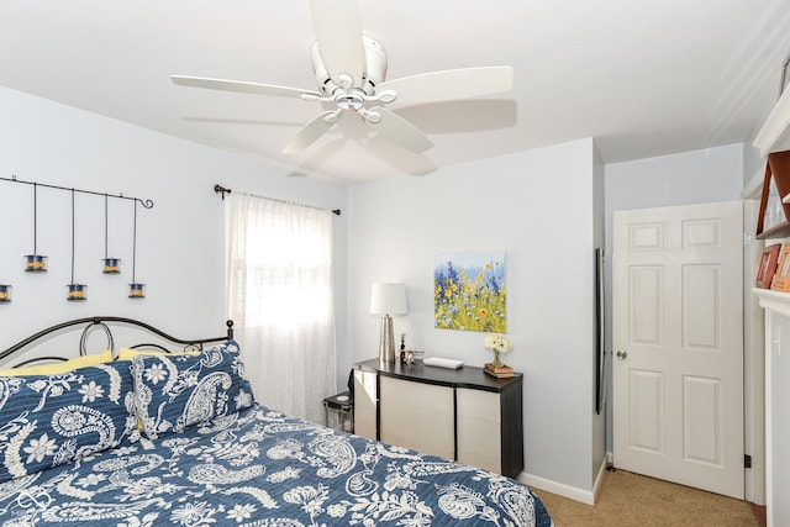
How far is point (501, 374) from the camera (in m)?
3.172
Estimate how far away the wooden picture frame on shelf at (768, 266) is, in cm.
175.5
